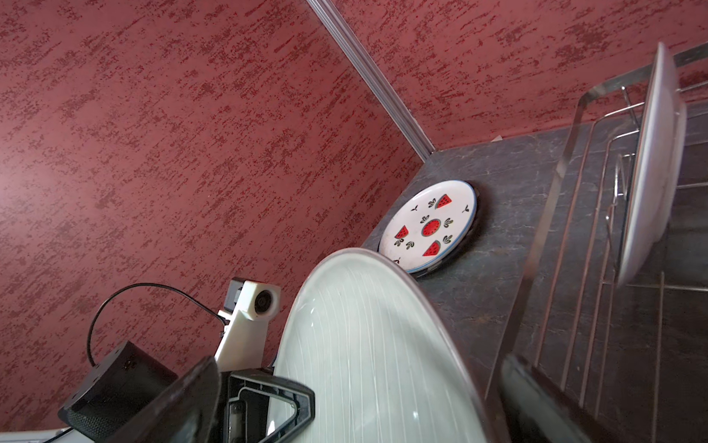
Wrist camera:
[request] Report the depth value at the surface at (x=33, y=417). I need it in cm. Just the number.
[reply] 54.1
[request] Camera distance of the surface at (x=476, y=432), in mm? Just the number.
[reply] 92
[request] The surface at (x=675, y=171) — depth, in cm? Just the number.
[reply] 18.6
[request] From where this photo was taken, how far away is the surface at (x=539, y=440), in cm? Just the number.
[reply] 8.0
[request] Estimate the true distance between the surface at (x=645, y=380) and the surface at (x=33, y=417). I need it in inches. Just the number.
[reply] 35.2
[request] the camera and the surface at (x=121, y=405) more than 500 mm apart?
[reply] Nope.
